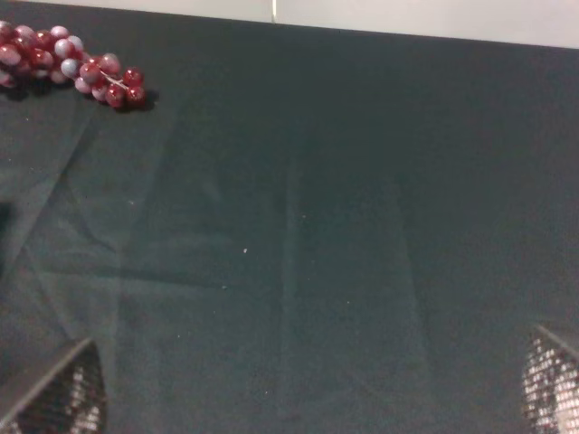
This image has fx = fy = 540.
What distance separates point [96, 161] from the camera? No need to be exact. Say it as you would aloud. forty-eight centimetres
Say the depth of point [262, 136]. No need to be exact. Say it as you would aloud. fifty centimetres
Checking: how far is point [118, 392] from my camera right now? No need to be exact. Say it as you would aloud. thirty-five centimetres
If you measured straight from point [104, 31] to point [284, 176] with a ruler, what would you get? No need to be exact. Say it as you would aloud. twenty-nine centimetres
